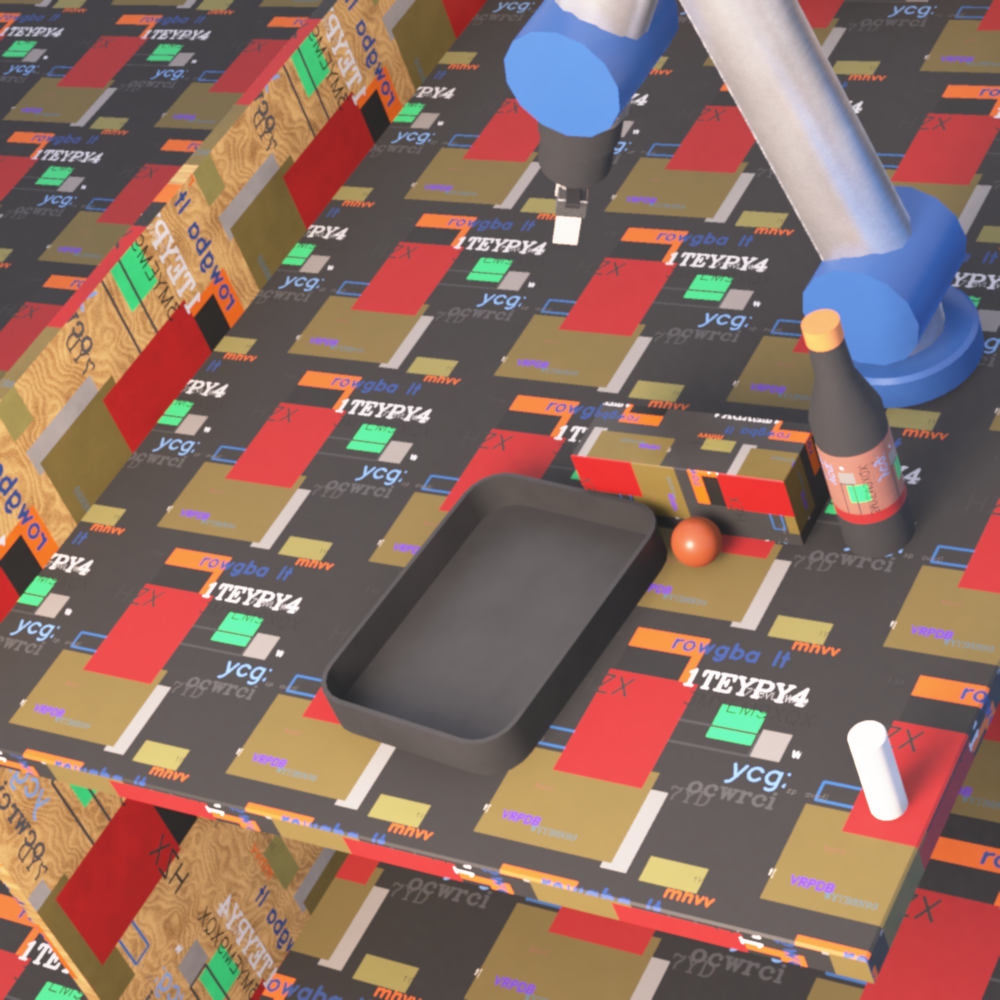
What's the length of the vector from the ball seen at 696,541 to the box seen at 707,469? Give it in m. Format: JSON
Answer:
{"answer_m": 0.06}
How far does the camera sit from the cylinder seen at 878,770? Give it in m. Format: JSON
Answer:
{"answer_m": 1.69}
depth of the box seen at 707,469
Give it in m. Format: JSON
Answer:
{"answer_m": 1.95}
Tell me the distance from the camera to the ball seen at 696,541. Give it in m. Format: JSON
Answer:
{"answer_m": 1.95}
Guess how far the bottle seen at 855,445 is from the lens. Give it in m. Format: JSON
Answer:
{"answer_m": 1.84}
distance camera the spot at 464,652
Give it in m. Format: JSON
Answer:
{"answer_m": 1.99}
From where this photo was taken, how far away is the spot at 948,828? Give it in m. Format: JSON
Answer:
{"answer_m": 2.51}
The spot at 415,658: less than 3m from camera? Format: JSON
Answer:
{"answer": true}
